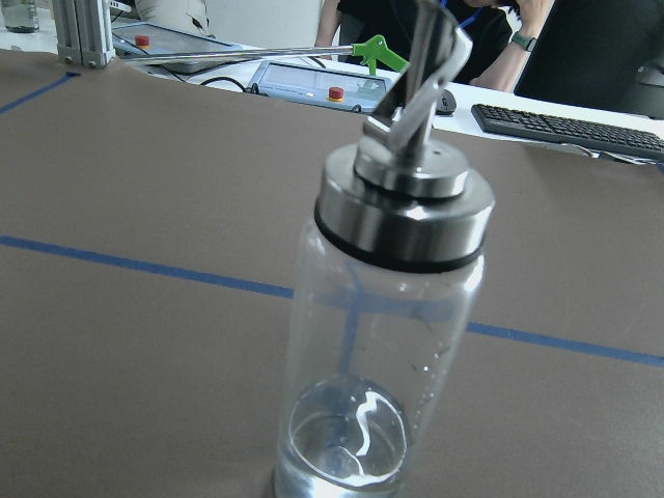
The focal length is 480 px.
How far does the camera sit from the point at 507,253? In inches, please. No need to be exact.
About 17 inches.
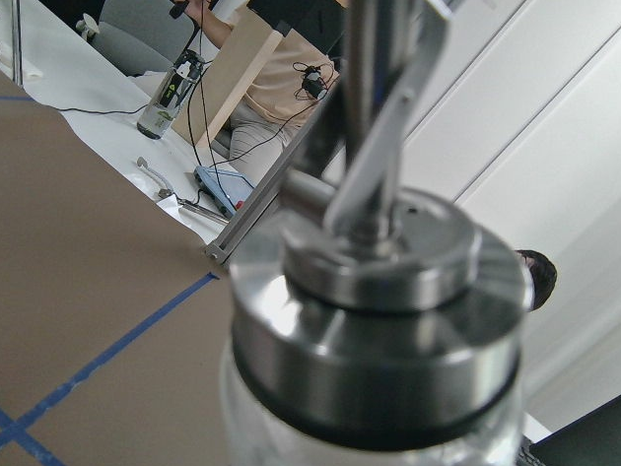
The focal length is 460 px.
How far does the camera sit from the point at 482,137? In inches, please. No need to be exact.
About 94 inches.
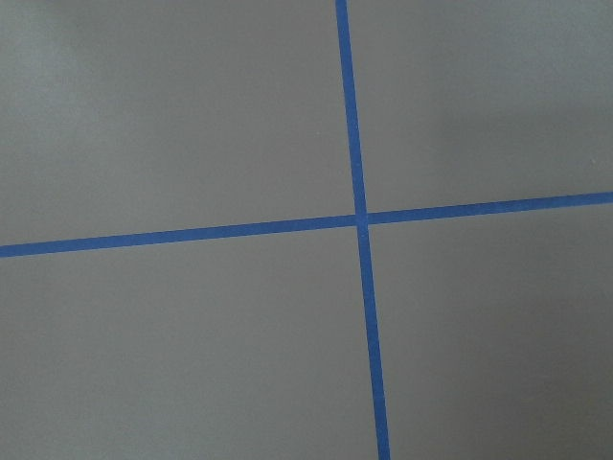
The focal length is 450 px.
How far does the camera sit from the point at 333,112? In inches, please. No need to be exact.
About 15 inches.
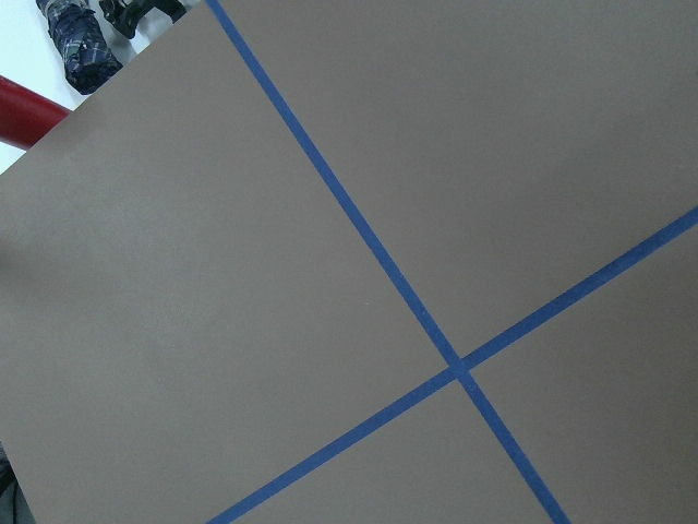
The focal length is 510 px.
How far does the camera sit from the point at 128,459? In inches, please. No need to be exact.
About 17 inches.
